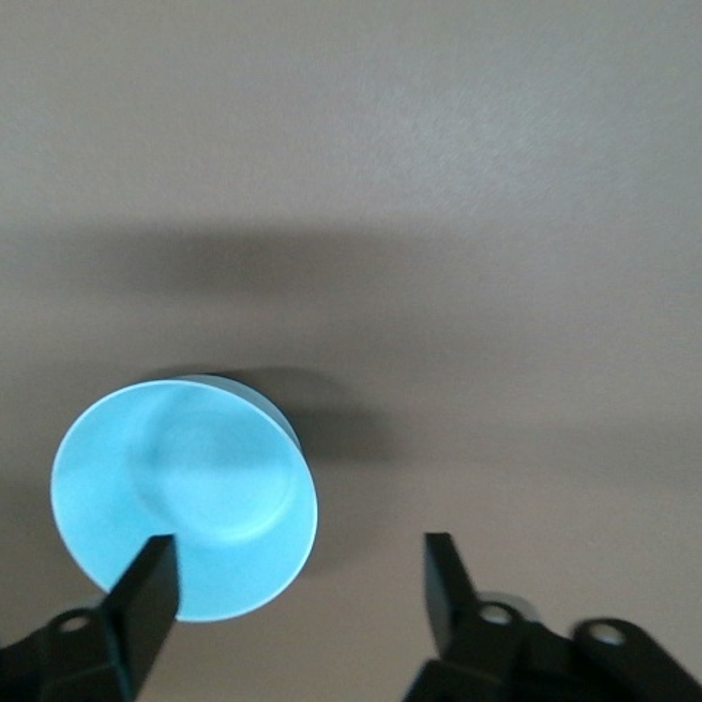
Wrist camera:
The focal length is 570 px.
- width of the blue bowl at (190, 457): 0.118 metres
